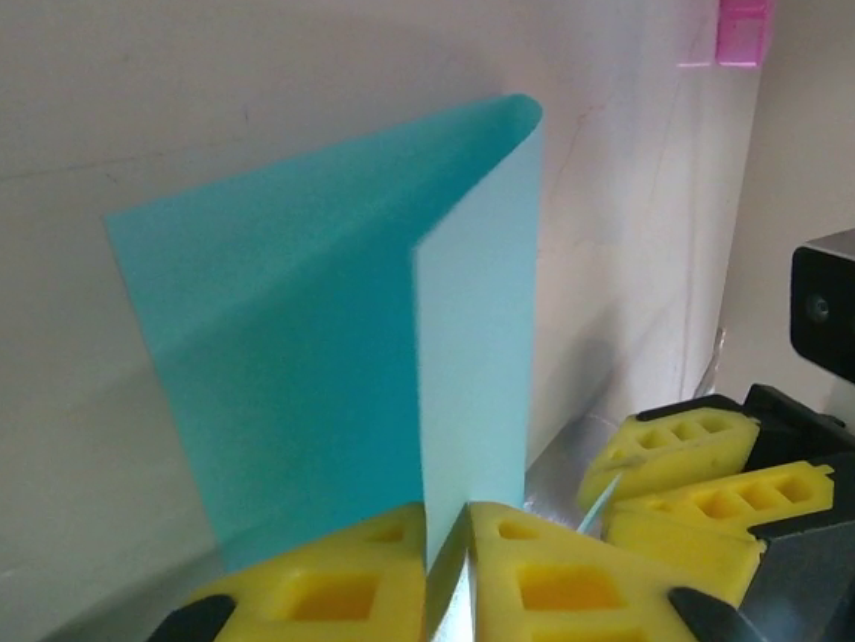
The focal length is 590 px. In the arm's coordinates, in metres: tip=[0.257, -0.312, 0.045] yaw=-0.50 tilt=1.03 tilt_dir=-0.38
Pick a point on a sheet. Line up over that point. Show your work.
Sheet: at (292, 359)
Going straight down, the gripper lands at: (320, 478)
Error right in the image ≈ -0.004 m
Error up in the image ≈ 0.025 m
Image right, in the arm's axes = (cos(yaw), sin(yaw)) = (cos(-0.50), sin(-0.50)) = (0.878, -0.479)
Image up, in the arm's axes = (-sin(yaw), cos(yaw)) = (0.479, 0.878)
Move = error right × image right + error up × image up = -0.004 × (0.878, -0.479) + 0.025 × (0.479, 0.878) = (0.008, 0.024) m
New position = tip + move = (0.257, -0.312) + (0.008, 0.024) = (0.265, -0.288) m
Distance to move = √(0.008² + 0.024²) = 0.025 m
Already lined up (within 0.02 m)? 0.025 ≥ 0.02, so no
